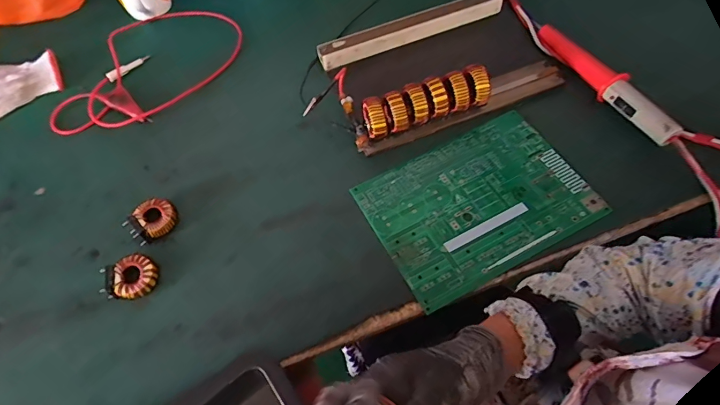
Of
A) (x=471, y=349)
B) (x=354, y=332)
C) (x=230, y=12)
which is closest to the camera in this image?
(x=471, y=349)

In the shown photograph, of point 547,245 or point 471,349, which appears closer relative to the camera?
point 471,349

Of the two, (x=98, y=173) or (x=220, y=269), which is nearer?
(x=220, y=269)

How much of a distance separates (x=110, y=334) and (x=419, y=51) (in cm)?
56.4

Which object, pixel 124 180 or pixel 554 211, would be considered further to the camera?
pixel 124 180

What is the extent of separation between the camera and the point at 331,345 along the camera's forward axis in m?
0.441

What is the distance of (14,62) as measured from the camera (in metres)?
0.671

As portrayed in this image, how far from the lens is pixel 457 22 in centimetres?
65.2

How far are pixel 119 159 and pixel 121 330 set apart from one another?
241 millimetres

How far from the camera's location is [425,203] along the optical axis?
20.21 inches

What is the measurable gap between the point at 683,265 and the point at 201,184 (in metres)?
0.507

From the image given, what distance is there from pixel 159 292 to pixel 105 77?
375 millimetres

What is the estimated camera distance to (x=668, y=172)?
509 millimetres

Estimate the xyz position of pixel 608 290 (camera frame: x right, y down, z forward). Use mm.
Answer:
(217, 76, 369)

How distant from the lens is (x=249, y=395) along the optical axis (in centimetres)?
44.4

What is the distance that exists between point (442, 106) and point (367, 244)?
0.638ft

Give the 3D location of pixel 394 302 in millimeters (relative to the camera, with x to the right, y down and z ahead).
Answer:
(37, 109, 460)

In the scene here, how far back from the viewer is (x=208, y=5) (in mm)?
773

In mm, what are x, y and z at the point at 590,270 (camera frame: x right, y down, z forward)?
(207, 61, 380)

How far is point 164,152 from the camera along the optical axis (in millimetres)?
573

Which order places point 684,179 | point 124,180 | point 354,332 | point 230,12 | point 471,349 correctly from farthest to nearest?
point 230,12 → point 124,180 → point 684,179 → point 354,332 → point 471,349

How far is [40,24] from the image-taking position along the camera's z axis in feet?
2.436

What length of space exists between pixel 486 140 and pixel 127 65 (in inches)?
21.91
